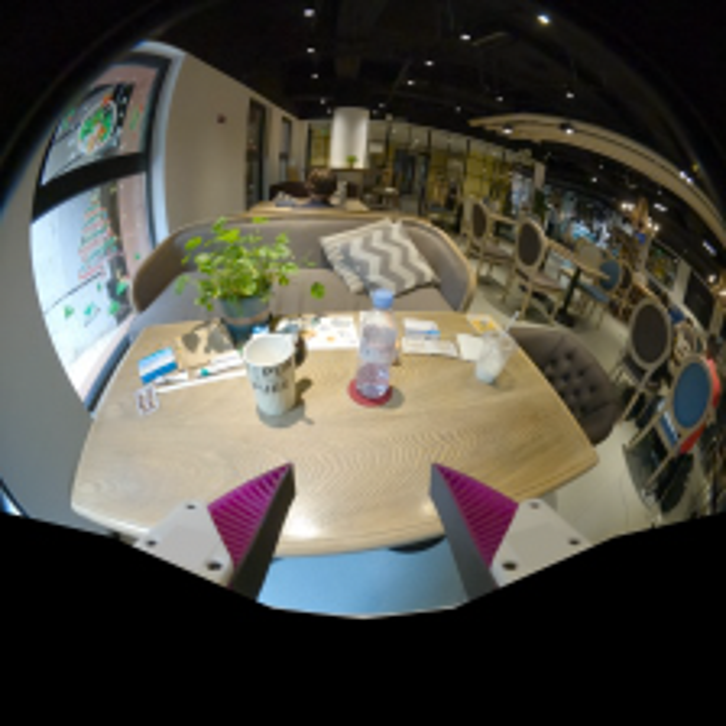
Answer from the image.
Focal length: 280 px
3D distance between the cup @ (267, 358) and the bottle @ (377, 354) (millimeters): 193
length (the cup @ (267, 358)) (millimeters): 142
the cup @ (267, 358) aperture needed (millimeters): 77
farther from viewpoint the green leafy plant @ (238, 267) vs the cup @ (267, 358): green leafy plant
